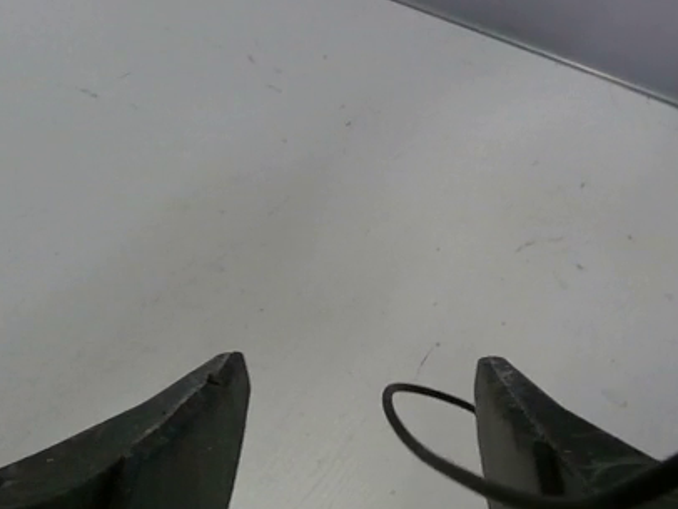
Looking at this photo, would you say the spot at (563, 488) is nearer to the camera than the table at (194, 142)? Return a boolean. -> true
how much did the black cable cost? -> i can't tell what the cable cost from a photo.
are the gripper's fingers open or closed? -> they're open, with a wide gap between them.
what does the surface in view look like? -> it's a plain, whitish-grey flat surface with small dark specks and scuff marks.
